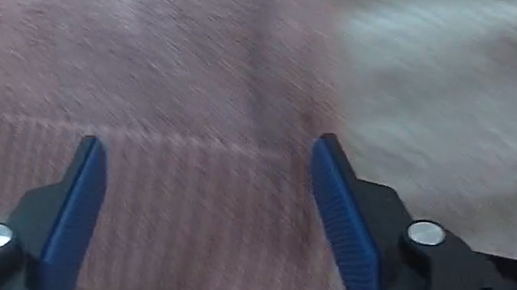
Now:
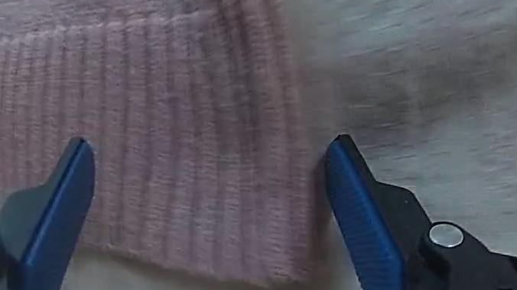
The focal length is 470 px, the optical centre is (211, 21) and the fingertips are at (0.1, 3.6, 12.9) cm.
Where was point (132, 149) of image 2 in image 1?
[199, 244]
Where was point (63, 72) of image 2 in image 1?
[139, 170]
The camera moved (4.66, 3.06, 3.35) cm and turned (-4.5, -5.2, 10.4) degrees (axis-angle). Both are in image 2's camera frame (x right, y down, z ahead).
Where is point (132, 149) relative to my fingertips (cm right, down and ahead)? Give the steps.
In image 1: (199, 244)
Lens distortion: large, but it mostly cancels out here
With the camera's turn undone = (199, 244) rotated by (4.5, 5.2, -10.4) degrees = (277, 196)
Disparity in x = 277 - 132 = 145 px
Pixels from centre = 277 - 211 = 66 px
Depth = (focal length * move right - pixels from centre * move ahead) / disparity = (470 * 4.66 - 66 * 3.35) / 145 = (2190.2 - 221.1) / 145 = 1969.1 / 145 = 13.6 cm
Right of the camera: about -2.4 cm
Down from the camera: about 3.9 cm
From the fingertips = (right, down, depth) - fingertips = (-2.4, 3.9, 13.6) - (0.1, 3.6, 12.9) = (-2.5, 0.3, 0.7) cm
Would closing now pinch that exact spot? maybe
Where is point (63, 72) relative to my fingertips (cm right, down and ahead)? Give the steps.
In image 1: (139, 170)
Lens distortion: small
With the camera's turn undone = (139, 170) rotated by (4.5, 5.2, -10.4) degrees = (207, 136)
Disparity in x = 207 - 63 = 144 px
Pixels from centre = 207 - 211 = -4 px
Depth = (focal length * move right - pixels from centre * move ahead) / disparity = (470 * 4.66 - (-4) * 3.35) / 144 = (2190.2 - (-13.4)) / 144 = 2203.6 / 144 = 15.3 cm
Right of the camera: about -5.0 cm
Down from the camera: about 1.7 cm
From the fingertips = (right, down, depth) - fingertips = (-5.0, 1.7, 15.3) - (0.1, 3.6, 12.9) = (-5.1, -1.9, 2.4) cm
Would closing now pinch that exact spot? no
